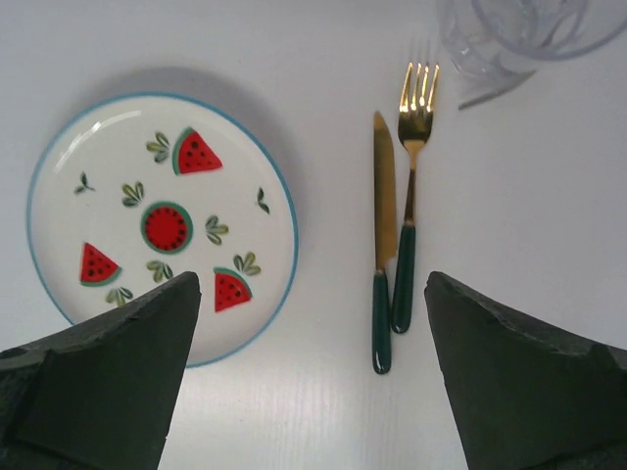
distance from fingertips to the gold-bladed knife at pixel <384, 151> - 6.1 inches.
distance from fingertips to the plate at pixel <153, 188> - 7.5 inches.
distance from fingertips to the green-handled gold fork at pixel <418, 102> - 7.0 inches.
